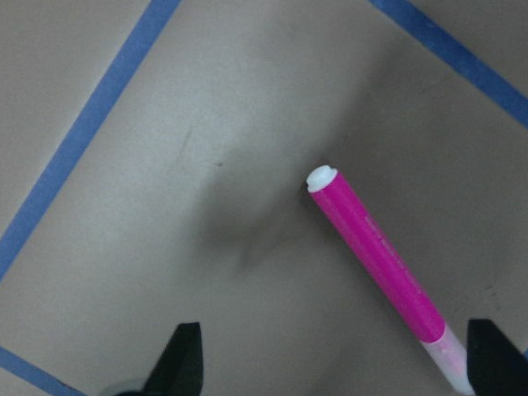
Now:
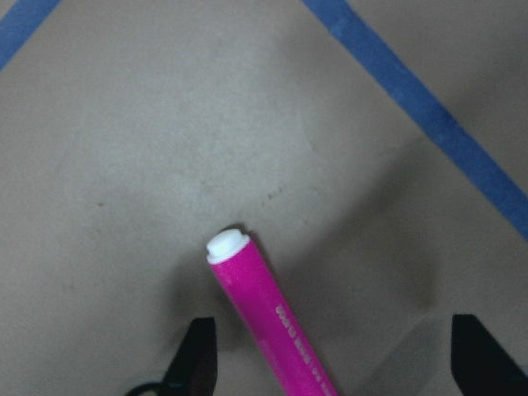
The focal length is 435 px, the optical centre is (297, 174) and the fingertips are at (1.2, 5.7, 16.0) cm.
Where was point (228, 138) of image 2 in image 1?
[310, 98]
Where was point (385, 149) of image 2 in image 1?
[426, 86]
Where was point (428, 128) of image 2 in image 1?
[456, 65]
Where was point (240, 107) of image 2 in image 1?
[316, 73]
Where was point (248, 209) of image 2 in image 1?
[332, 150]
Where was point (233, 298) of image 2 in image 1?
[331, 217]
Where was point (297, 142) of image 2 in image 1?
[361, 93]
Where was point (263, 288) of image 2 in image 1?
[353, 206]
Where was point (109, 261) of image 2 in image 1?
[230, 205]
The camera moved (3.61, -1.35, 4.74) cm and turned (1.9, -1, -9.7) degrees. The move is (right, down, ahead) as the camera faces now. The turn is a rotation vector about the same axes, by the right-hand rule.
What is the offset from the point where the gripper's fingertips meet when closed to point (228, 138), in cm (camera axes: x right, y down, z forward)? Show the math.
Same point in image 1: (310, 98)
Lens distortion: small
With the camera's turn undone = (310, 98) rotated by (-1.9, 1, 9.7) degrees = (329, 117)
Disparity in x = 329 - 228 = 101 px
Pixels from centre = 329 - 297 = 32 px
Depth = (focal length * move right - pixels from centre * move ahead) / disparity = (435 * 3.61 - 32 * 4.74) / 101 = (1570.35 - 151.68) / 101 = 1418.67 / 101 = 14.0 cm
Right of the camera = (x - centre x) * depth / focal length = (228 - 297) * 14.0 / 435 = -2.2 cm
Down from the camera = (y - centre y) * depth / focal length = (138 - 174) * 14.0 / 435 = -1.2 cm
Offset = (right, down, depth) - fingertips = (-2.2, -1.2, 14.0) - (1.2, 5.7, 16.0) = (-3.4, -6.9, -2.0) cm
Between the fingers? no
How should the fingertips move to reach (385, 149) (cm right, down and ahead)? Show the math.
Same point in image 1: (426, 86)
Lens distortion: small
With the camera's turn undone = (426, 86) rotated by (-1.9, 1, 9.7) degrees = (445, 124)
Disparity in x = 445 - 385 = 60 px
Pixels from centre = 445 - 297 = 148 px
Depth = (focal length * move right - pixels from centre * move ahead) / disparity = (435 * 3.61 - 148 * 4.74) / 60 = (1570.35 - 701.52) / 60 = 868.83 / 60 = 14.5 cm
Right of the camera = (x - centre x) * depth / focal length = (385 - 297) * 14.5 / 435 = 2.9 cm
Down from the camera = (y - centre y) * depth / focal length = (149 - 174) * 14.5 / 435 = -0.8 cm
Offset = (right, down, depth) - fingertips = (2.9, -0.8, 14.5) - (1.2, 5.7, 16.0) = (1.7, -6.5, -1.5) cm
Between the fingers? no
